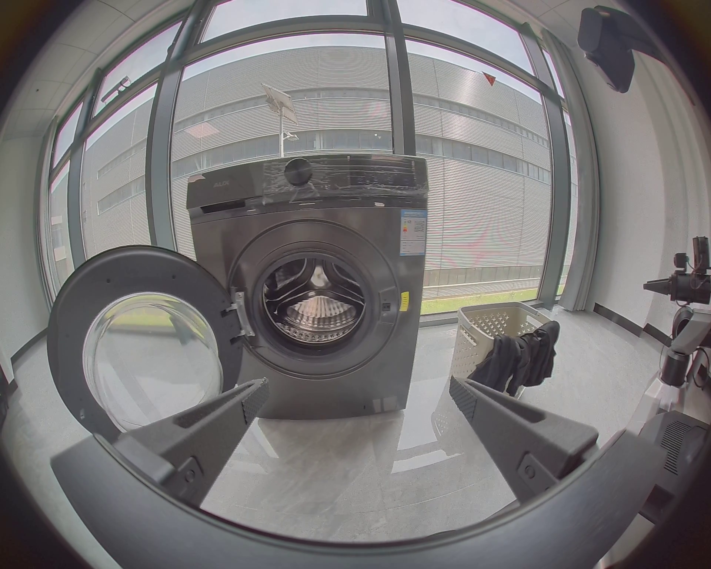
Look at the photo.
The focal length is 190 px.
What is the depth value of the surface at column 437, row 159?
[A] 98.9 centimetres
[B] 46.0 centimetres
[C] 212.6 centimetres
[A] 98.9 centimetres

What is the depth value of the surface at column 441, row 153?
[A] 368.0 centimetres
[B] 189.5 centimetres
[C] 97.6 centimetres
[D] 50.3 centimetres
[C] 97.6 centimetres

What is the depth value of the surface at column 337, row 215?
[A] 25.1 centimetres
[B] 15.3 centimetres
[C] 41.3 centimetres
[C] 41.3 centimetres

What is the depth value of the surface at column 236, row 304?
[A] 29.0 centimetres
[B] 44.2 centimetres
[B] 44.2 centimetres

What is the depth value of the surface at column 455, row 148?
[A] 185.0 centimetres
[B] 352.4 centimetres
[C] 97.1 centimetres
[C] 97.1 centimetres

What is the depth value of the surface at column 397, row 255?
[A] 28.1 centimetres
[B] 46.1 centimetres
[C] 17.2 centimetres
[B] 46.1 centimetres

